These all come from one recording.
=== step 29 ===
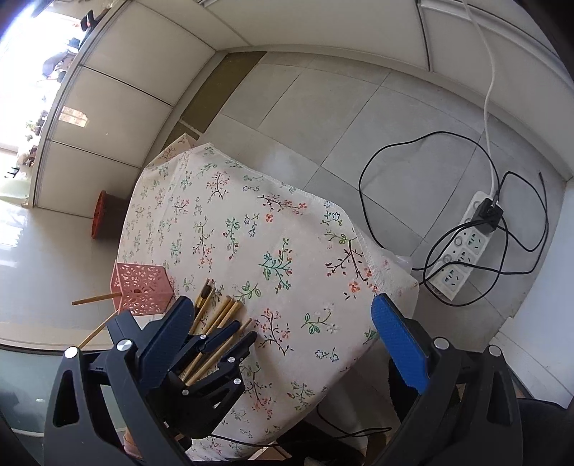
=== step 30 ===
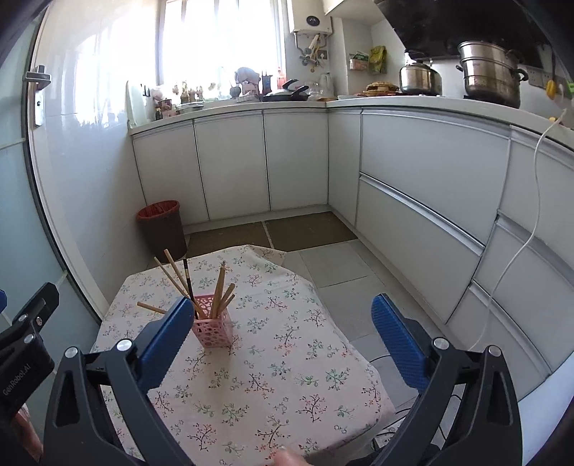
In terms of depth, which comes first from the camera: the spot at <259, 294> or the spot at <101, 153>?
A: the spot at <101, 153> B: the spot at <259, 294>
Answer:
B
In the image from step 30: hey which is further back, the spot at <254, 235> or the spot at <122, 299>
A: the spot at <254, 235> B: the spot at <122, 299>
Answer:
A
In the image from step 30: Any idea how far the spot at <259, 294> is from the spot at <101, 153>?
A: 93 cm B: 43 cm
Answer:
A
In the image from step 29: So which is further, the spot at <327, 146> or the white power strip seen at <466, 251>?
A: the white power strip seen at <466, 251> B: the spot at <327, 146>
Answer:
B
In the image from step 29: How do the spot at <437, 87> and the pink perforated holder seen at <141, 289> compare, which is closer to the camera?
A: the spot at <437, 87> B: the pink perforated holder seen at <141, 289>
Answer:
B
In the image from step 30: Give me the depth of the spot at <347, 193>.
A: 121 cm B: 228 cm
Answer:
A
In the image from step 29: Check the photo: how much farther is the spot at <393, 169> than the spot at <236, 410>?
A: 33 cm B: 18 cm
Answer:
B
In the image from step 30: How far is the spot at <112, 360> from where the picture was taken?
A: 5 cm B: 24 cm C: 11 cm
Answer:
A
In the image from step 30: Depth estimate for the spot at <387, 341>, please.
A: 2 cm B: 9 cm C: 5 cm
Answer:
B
